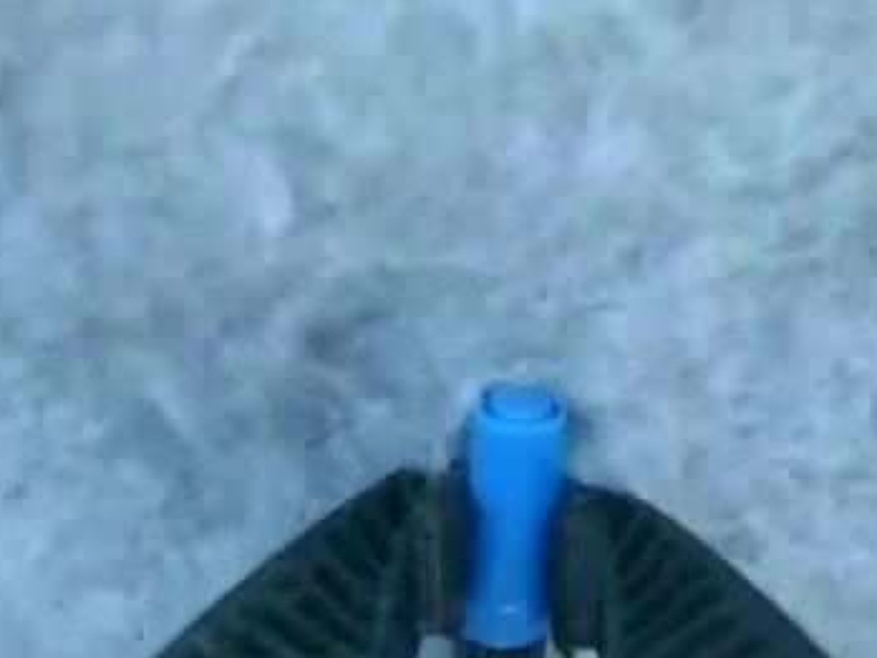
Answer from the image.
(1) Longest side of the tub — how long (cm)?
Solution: This photo doesn't show any tub.
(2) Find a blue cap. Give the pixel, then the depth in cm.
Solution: (x=515, y=452), 11.4 cm
